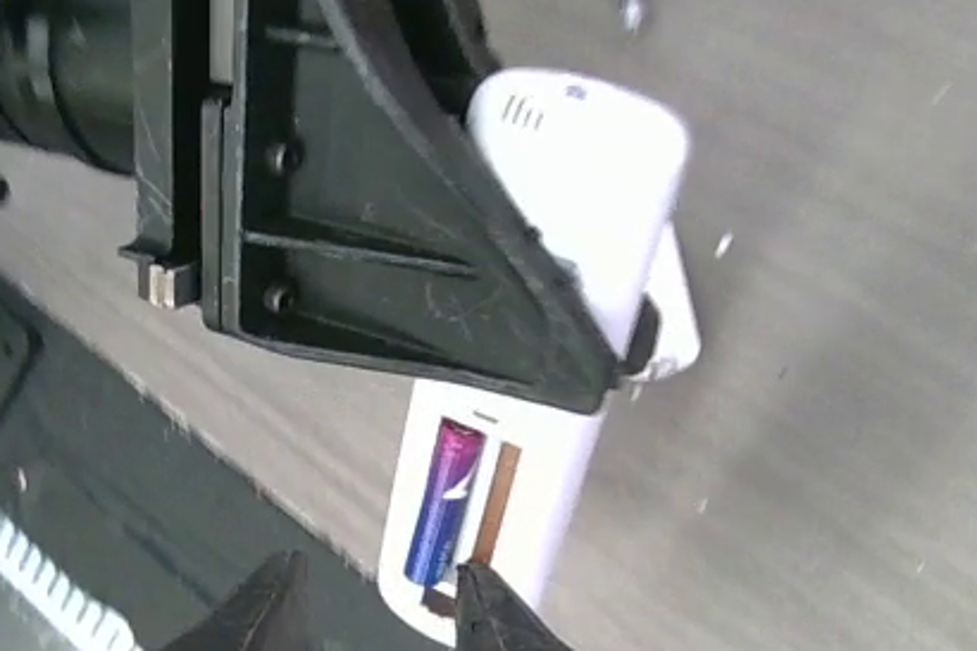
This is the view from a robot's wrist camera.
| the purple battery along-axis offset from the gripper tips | 58 millimetres. |
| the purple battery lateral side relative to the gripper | Right. |
